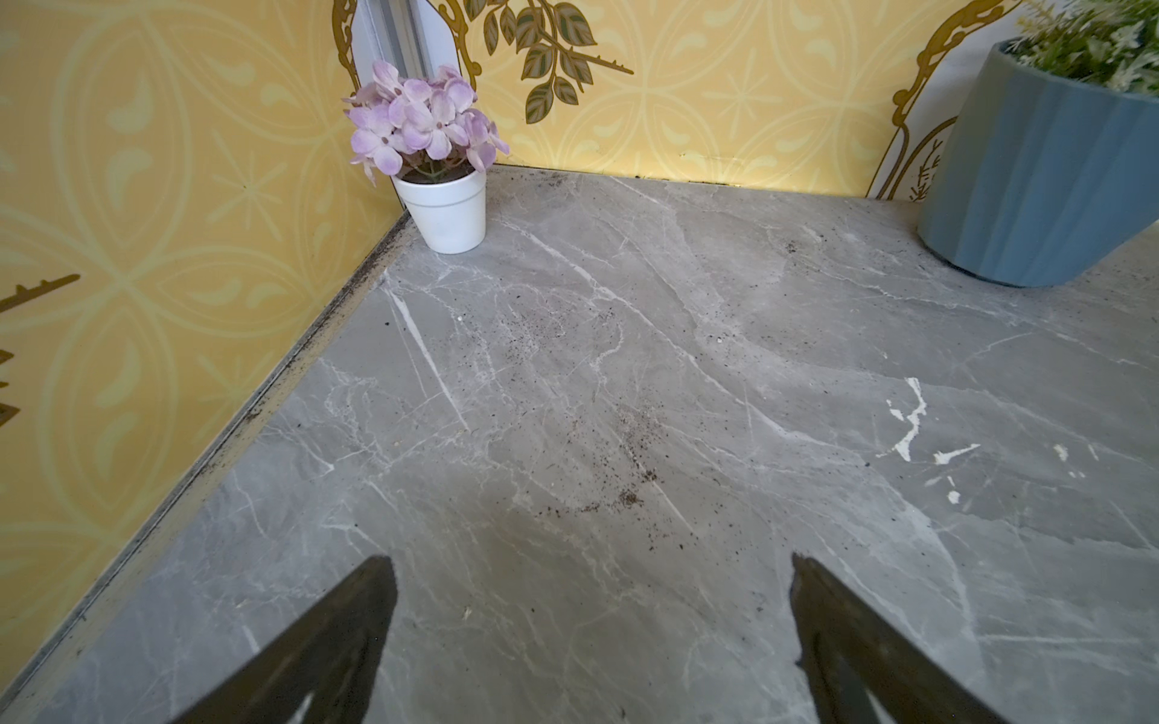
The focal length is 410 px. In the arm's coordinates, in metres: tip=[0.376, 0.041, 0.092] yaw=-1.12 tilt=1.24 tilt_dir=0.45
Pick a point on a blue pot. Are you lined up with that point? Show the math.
Blue pot: pixel (1033, 188)
Spot straight below the gripper: (582, 655)
Offset right in the picture ≈ 0.281 m
Offset up in the picture ≈ 0.214 m
Picture right, in the arm's axes = (cos(yaw), sin(yaw)) = (cos(-1.12), sin(-1.12)) = (0.436, -0.900)
Picture up, in the arm's axes = (-sin(yaw), cos(yaw)) = (0.900, 0.436)
Move = offset right × picture right + offset up × picture up = 0.281 × (0.436, -0.900) + 0.214 × (0.900, 0.436) = (0.315, -0.160) m
Goal = tip + move = (0.376, 0.041) + (0.315, -0.160) = (0.691, -0.119) m
Distance to move = √(0.315² + (-0.160)²) = 0.353 m
Lined up (within 0.02 m)? 0.353 ≥ 0.02, so no
